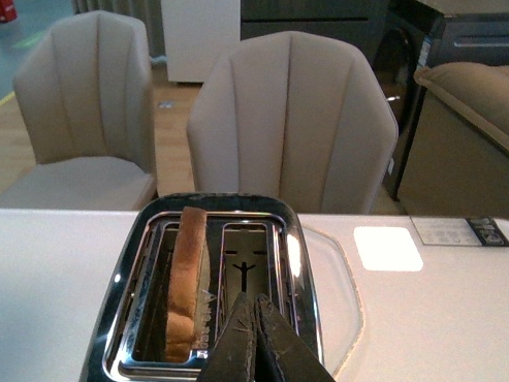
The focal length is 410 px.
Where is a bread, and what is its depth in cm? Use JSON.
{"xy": [189, 252], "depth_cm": 28.3}
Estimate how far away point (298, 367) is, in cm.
7.3
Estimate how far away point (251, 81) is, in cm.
103.0
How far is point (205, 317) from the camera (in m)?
0.28
